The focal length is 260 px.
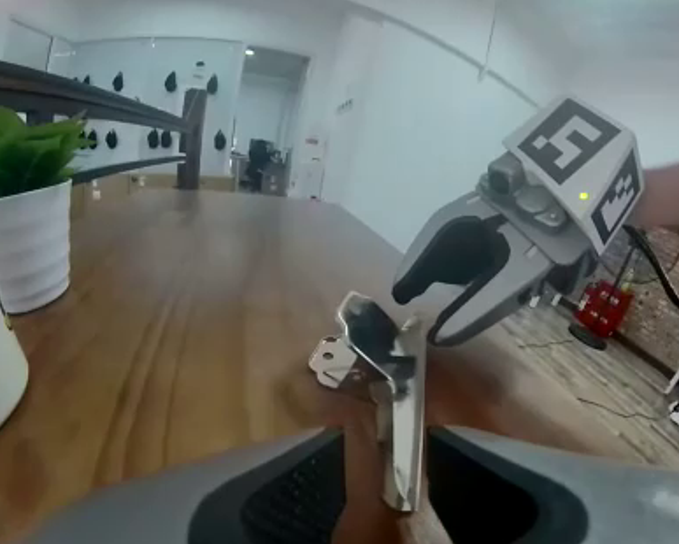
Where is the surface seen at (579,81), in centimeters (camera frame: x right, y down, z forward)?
(266.0, -235.9, 198.0)

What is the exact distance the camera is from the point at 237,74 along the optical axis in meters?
3.034

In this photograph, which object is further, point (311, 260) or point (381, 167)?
point (381, 167)

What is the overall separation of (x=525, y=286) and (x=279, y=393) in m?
0.169

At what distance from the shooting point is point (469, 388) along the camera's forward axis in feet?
0.542

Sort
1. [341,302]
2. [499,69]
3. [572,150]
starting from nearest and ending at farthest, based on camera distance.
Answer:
[572,150] < [341,302] < [499,69]

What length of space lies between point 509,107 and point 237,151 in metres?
5.376

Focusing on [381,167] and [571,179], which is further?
[381,167]

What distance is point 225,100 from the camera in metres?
3.131

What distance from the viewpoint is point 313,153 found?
2938mm

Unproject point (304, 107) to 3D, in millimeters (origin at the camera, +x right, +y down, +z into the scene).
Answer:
(-524, -2216, 3354)

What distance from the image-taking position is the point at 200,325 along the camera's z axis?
0.194 meters

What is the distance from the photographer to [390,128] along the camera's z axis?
205.2cm

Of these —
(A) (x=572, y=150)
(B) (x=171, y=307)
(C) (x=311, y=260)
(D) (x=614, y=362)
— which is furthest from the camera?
(D) (x=614, y=362)

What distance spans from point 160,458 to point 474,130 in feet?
9.419

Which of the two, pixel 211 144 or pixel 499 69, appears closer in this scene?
pixel 499 69

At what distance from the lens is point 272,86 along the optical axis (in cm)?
516.2

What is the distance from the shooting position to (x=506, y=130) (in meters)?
2.227

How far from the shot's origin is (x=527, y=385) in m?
0.170

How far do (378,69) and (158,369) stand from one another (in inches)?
94.03

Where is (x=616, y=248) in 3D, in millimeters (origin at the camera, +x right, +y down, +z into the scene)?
(2582, -300, 1693)

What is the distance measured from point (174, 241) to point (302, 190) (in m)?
2.844

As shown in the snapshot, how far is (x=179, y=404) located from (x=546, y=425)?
234mm
